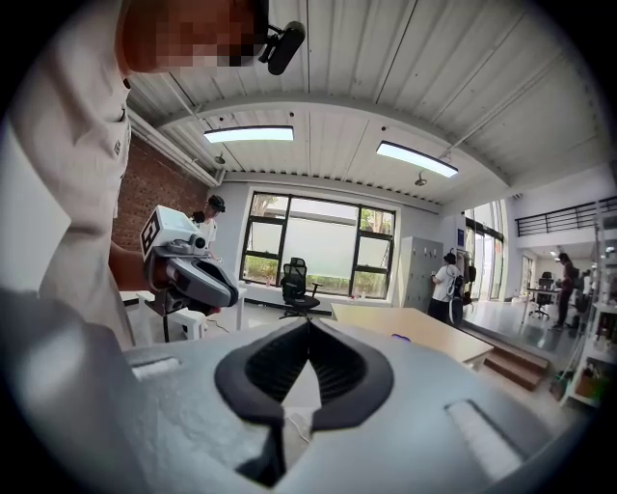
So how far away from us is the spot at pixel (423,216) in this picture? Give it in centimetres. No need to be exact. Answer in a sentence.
The camera is separated from the spot at pixel (423,216) by 313 centimetres.

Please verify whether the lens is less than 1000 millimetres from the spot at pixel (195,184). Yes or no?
no

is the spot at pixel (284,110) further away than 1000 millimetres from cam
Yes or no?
yes

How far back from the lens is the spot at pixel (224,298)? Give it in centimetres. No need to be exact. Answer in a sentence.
The spot at pixel (224,298) has a depth from the camera of 15 centimetres.

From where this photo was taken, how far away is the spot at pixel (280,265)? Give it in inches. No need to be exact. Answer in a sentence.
The distance between the lens and the spot at pixel (280,265) is 132 inches.

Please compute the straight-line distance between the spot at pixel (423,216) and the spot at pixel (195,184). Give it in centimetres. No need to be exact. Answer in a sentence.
Taking depth into account, the spot at pixel (423,216) and the spot at pixel (195,184) are 558 centimetres apart.

